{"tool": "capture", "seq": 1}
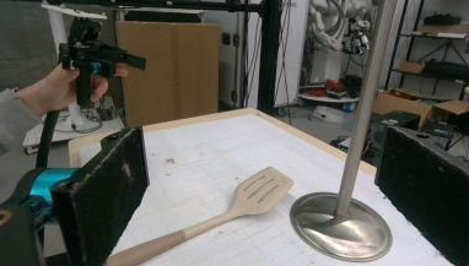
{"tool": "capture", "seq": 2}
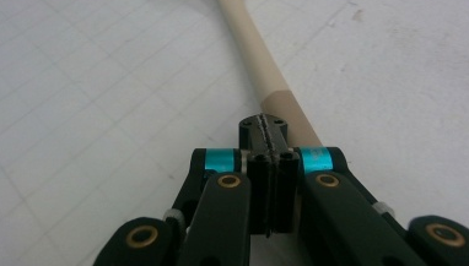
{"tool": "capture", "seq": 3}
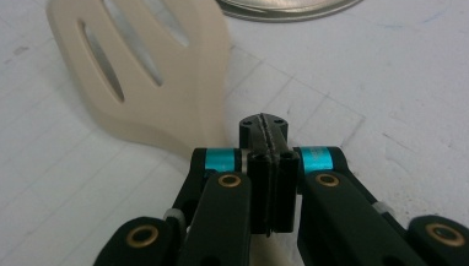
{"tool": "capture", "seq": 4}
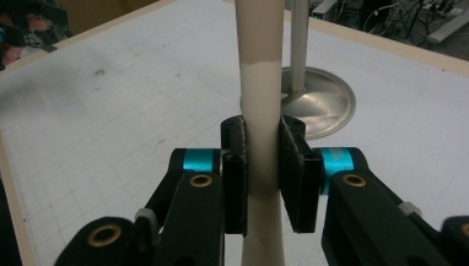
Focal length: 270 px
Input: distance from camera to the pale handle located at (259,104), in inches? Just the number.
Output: 3.6
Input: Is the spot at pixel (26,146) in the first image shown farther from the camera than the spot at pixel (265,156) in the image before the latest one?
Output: yes
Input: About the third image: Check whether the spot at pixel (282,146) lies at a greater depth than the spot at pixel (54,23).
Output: no
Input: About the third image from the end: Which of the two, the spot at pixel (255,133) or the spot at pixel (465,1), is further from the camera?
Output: spot at pixel (465,1)
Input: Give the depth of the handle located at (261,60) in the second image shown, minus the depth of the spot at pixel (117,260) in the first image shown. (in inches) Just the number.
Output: -7.8
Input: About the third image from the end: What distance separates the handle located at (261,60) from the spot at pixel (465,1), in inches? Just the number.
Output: 5.0
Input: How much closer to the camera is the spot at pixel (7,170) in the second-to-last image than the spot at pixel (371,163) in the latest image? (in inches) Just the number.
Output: 5.9
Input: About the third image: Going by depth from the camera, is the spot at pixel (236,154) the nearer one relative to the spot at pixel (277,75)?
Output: yes
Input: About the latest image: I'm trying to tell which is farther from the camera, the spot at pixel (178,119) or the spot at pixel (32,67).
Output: spot at pixel (32,67)
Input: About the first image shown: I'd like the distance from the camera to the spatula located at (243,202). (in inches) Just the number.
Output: 16.9
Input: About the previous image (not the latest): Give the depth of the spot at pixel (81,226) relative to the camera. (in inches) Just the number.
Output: 4.2
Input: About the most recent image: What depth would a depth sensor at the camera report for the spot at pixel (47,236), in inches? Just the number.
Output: 10.4
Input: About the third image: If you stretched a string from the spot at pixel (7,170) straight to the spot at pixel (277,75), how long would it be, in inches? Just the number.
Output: 5.3
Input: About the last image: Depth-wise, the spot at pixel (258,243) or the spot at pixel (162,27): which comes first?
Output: spot at pixel (258,243)
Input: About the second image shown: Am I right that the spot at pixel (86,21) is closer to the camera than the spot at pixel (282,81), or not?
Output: no
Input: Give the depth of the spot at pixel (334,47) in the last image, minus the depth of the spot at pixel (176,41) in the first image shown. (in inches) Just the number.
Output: -60.0
